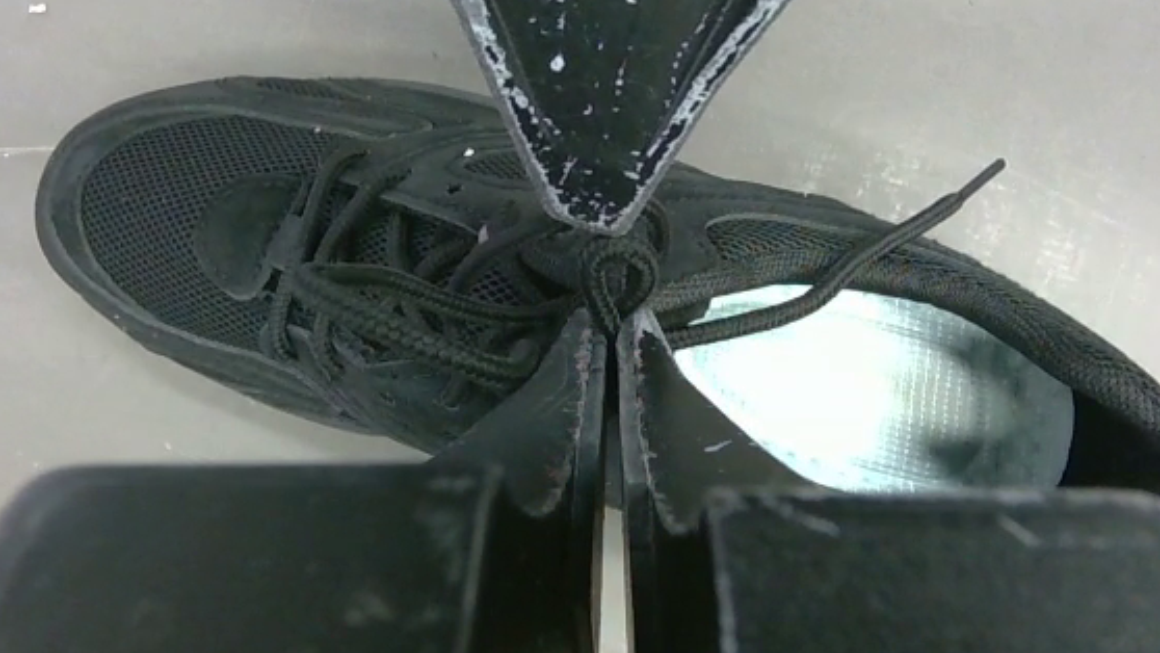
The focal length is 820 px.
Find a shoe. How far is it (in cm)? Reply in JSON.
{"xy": [339, 248], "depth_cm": 17.8}
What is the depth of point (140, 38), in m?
0.27
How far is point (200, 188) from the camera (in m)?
0.19
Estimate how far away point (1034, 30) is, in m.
0.27
